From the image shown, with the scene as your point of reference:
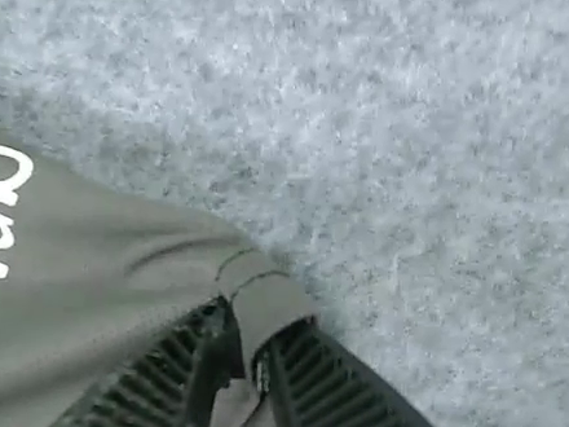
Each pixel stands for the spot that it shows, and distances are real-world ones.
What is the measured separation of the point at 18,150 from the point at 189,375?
0.07 metres

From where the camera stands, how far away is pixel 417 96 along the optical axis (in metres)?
0.15

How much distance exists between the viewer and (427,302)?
15.8 centimetres

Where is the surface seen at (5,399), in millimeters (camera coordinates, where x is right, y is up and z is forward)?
(-69, -46, 145)

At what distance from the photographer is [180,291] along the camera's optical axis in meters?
0.14

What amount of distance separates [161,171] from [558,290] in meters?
0.11

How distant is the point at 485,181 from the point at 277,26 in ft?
0.21

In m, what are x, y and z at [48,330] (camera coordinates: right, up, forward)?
(-0.058, -0.029, 0.143)

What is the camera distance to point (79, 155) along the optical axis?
0.15 m

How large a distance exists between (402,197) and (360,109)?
0.083 feet

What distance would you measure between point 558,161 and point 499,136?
0.02 meters

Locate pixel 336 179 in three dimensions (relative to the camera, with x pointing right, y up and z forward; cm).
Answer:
(1.3, 0.9, 15.1)

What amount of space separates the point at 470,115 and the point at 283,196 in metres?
0.05

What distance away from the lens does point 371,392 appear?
101 mm

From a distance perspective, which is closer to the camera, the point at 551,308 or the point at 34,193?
the point at 34,193

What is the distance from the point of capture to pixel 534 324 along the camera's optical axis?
0.16 metres

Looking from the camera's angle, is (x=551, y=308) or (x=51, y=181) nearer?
(x=51, y=181)

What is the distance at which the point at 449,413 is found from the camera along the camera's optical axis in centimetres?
16.5

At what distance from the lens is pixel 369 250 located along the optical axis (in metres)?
0.15

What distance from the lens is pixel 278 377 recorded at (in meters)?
0.11
